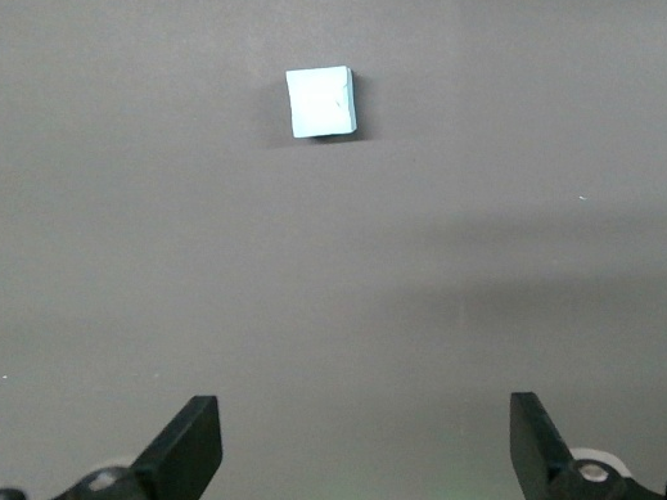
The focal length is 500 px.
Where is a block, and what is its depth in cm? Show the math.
Position in the image: (321, 97)
Endpoints: (318, 69), (324, 135)
Apparent span = √((324 − 318)² + (135 − 69)²) = 66 px
Real span ≈ 6.2 cm
Depth = focal length × real span / apparent span = 500 × 6.2 / 66 = 47.0 cm
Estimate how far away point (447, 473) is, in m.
0.66
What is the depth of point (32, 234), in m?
0.57
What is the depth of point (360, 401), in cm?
62.7
